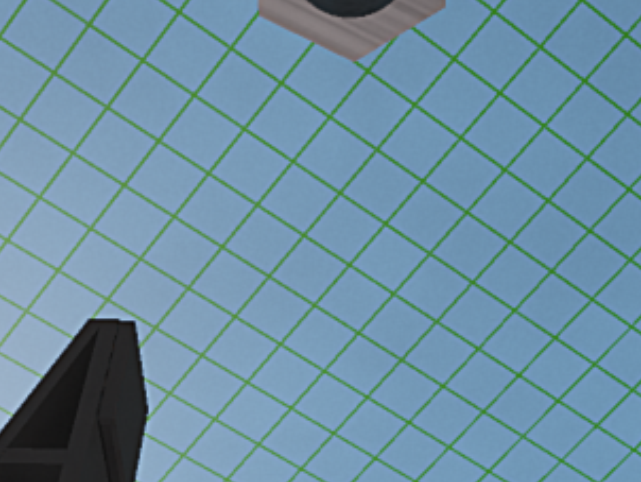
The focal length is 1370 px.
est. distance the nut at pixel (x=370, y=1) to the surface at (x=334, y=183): 1.7 in.
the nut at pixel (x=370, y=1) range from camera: 9.5 in.
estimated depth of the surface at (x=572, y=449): 11.9 in.
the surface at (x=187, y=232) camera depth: 10.7 in.
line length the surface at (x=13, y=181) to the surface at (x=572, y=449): 5.3 in.
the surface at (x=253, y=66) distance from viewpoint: 10.1 in.
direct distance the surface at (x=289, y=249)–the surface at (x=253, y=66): 1.6 in.
